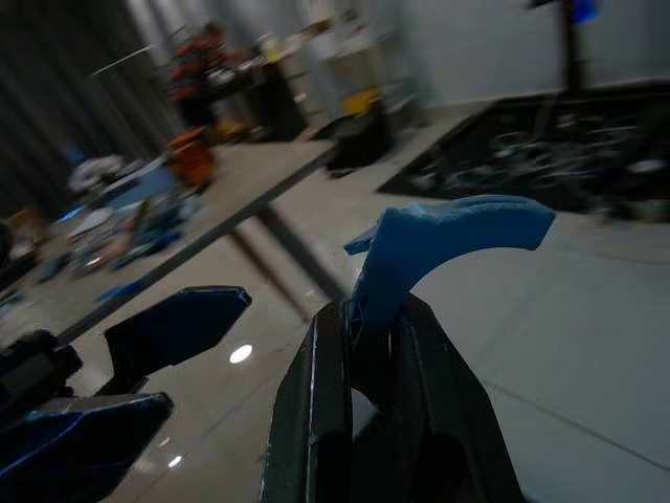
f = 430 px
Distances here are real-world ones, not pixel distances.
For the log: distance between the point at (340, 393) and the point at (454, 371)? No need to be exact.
2 cm.
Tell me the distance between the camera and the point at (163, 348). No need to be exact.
20 cm.
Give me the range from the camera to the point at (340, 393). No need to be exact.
7 cm.
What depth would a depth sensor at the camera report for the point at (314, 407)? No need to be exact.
7 cm.
